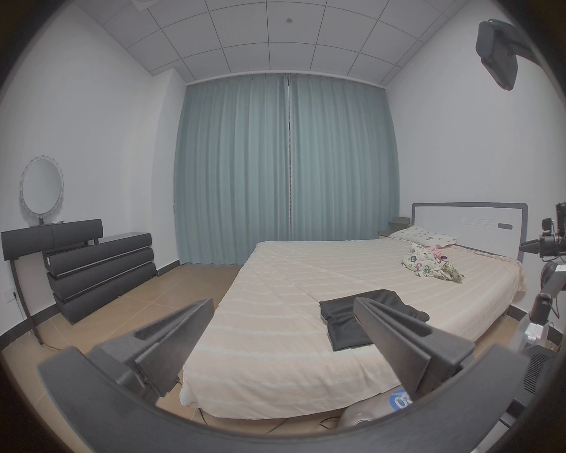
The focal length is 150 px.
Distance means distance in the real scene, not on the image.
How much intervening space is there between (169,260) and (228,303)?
1.86 metres

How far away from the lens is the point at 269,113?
5.882 ft

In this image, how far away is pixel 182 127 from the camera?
5.852 ft

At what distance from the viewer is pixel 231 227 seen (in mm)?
1977

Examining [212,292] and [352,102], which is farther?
[352,102]

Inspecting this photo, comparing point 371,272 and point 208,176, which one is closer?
point 371,272

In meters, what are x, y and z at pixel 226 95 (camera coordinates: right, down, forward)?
(-0.812, -1.922, 1.749)

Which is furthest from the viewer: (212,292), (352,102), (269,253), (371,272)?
(352,102)

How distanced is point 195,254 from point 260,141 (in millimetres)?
1816

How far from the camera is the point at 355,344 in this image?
299 mm

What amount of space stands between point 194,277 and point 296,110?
2535mm

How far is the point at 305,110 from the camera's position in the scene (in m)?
1.80

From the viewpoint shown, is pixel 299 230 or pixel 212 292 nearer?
pixel 212 292

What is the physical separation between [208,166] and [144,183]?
86.1 cm

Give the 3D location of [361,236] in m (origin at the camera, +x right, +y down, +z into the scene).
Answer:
(1.133, 0.138, 2.011)

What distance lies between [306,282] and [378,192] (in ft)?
6.40

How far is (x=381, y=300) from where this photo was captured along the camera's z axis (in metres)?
0.45

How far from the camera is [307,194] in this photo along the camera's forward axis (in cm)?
193.2

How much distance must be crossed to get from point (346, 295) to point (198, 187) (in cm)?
208.9

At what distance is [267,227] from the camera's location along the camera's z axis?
77.75 inches

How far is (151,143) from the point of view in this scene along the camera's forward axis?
1377 millimetres

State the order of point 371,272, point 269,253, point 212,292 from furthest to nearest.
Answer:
point 212,292 → point 269,253 → point 371,272

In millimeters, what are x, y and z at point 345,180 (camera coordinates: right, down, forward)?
(854, -617, 1919)
